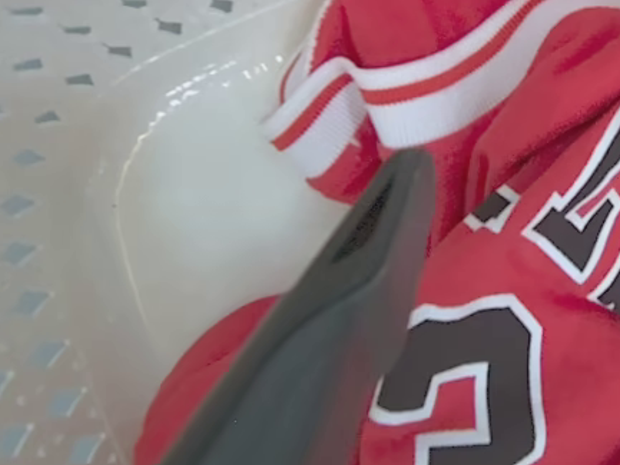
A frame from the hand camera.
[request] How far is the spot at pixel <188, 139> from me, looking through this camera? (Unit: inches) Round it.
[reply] The depth is 7 in.
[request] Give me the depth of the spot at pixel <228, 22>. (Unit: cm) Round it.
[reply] Its depth is about 17 cm.
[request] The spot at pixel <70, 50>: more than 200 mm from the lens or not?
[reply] no
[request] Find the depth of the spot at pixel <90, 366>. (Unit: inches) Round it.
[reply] About 7 in.
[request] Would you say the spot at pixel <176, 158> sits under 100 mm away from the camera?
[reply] no
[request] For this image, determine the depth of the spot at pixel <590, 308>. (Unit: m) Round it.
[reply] Somewhere near 0.13 m.
